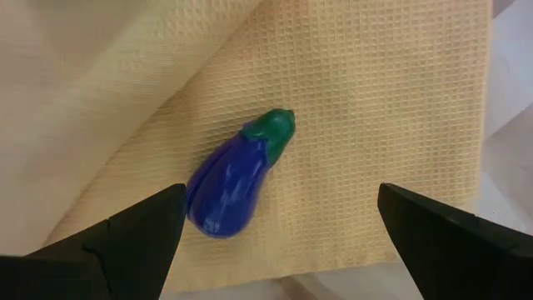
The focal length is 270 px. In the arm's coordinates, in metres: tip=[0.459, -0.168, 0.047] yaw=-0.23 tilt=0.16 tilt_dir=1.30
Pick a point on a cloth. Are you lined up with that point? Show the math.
Cloth: pixel (375, 108)
Spot straight below the gripper: (283, 166)
Error right in the image ≈ 0.051 m
Error up in the image ≈ 0.032 m
Image right, in the arm's axes = (cos(yaw), sin(yaw)) = (cos(-0.23), sin(-0.23)) = (0.974, -0.228)
Image up, in the arm's axes = (-sin(yaw), cos(yaw)) = (0.228, 0.974)
Move = error right · image right + error up · image up = 0.051 · (0.974, -0.228) + 0.032 · (0.228, 0.974) = (0.057, 0.020) m
Goal = tip + move = (0.459, -0.168) + (0.057, 0.020) = (0.516, -0.148) m
Length of the move = √(0.057² + 0.020²) = 0.060 m
Lined up (within 0.02 m)? 0.060 ≥ 0.02, so no
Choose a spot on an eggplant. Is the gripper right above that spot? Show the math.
Eggplant: pixel (236, 177)
Spot straight below the gripper: (283, 166)
Error right in the image ≈ -0.024 m
Error up in the image ≈ 0.003 m
Image right, in the arm's axes = (cos(yaw), sin(yaw)) = (cos(-0.23), sin(-0.23)) = (0.974, -0.228)
Image up, in the arm's axes = (-sin(yaw), cos(yaw)) = (0.228, 0.974)
Move = error right · image right + error up · image up = -0.024 · (0.974, -0.228) + 0.003 · (0.228, 0.974) = (-0.023, 0.008) m
Goal = tip + move = (0.459, -0.168) + (-0.023, 0.008) = (0.436, -0.160) m
Length of the move = √((-0.023)² + 0.008²) = 0.024 m
Lined up (within 0.02 m)? 0.024 ≥ 0.02, so no
